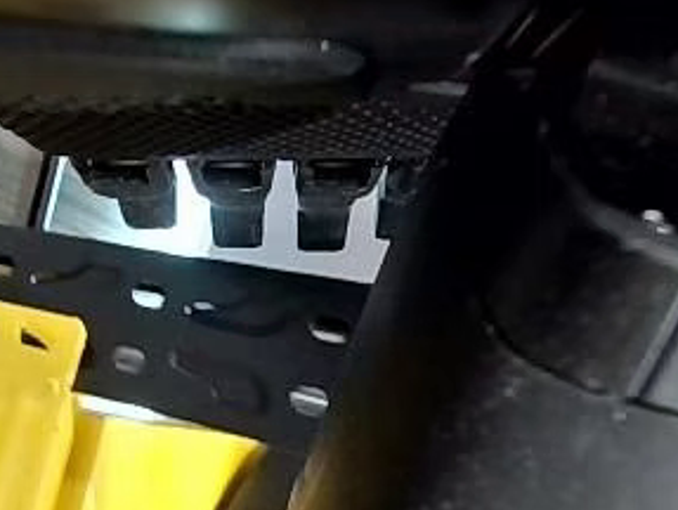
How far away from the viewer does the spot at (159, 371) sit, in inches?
9 inches
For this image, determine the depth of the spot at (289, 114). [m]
0.08 meters
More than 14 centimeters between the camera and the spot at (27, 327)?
yes
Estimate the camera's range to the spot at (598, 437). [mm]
64 millimeters
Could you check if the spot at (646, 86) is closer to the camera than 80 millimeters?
yes
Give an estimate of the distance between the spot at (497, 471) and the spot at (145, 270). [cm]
18 centimeters
